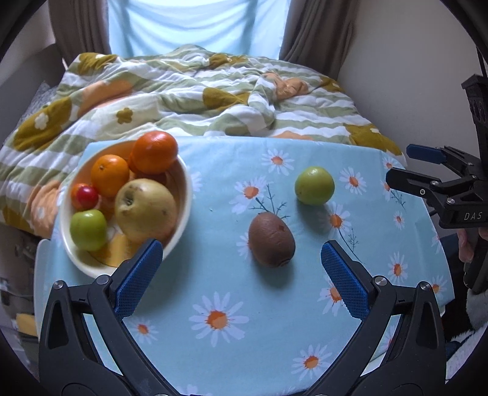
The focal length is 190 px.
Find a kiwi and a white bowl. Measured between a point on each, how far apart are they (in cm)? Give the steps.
Kiwi: at (271, 240), depth ≈ 19.1 cm
White bowl: at (182, 189), depth ≈ 22.3 cm
Gap across the image ≈ 11.6 cm
Depth gap = 22.3 − 19.1 = 3.2 cm
Total distance = √(gap across the image² + depth gap²) = √(11.6² + 3.2²) = 12.0 cm
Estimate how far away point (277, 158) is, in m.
0.30
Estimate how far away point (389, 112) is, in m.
0.72
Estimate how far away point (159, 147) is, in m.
0.19
